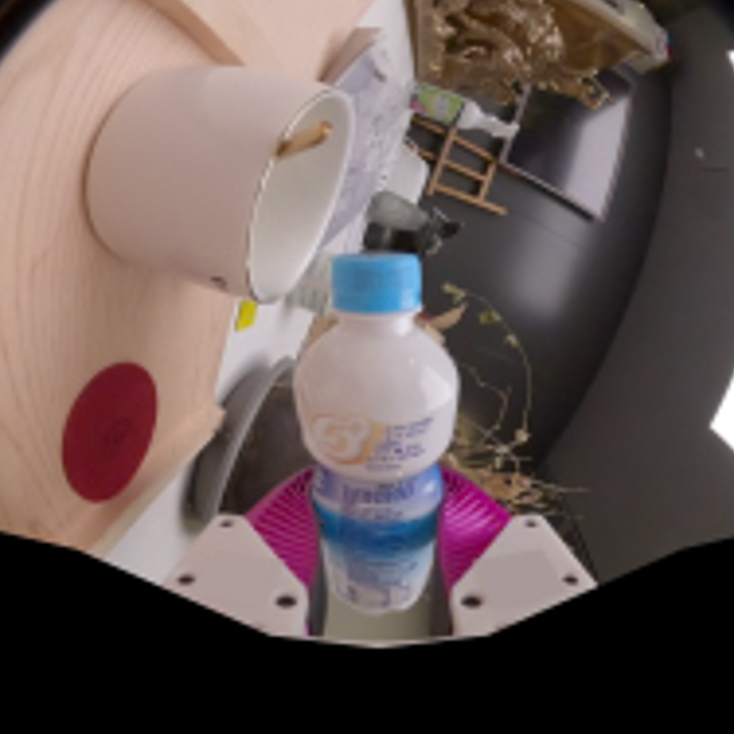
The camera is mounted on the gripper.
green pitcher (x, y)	not in the image
